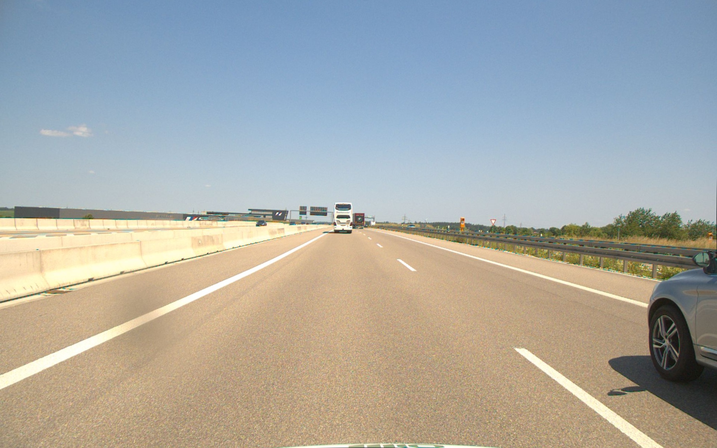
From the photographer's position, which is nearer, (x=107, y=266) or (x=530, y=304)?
(x=530, y=304)

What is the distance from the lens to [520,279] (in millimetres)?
16804

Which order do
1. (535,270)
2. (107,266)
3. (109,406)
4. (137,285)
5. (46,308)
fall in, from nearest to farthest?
(109,406), (46,308), (137,285), (107,266), (535,270)

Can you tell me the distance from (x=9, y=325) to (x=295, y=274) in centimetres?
936

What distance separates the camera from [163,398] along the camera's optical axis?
528 centimetres

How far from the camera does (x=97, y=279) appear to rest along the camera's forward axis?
14636 mm

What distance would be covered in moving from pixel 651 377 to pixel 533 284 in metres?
9.39

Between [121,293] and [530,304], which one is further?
[121,293]

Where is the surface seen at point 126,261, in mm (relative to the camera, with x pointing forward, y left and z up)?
(17016, 6726, -1108)

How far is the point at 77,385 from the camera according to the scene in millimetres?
5615

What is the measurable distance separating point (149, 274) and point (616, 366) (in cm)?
1325

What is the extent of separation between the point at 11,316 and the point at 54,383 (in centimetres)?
465

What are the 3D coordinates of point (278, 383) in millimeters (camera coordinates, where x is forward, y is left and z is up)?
(5812, 830, -1496)

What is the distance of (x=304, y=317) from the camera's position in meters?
9.77

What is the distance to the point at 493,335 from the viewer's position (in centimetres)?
833

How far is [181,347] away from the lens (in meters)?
7.35

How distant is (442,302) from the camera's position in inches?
461

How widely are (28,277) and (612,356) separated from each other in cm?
1061

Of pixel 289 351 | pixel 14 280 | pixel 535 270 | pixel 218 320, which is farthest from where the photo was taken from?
pixel 535 270

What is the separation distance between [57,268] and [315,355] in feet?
28.5

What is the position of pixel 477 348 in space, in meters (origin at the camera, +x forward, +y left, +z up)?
(7.52, -1.41, -1.52)

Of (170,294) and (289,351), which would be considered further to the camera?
(170,294)

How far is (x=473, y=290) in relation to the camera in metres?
13.8
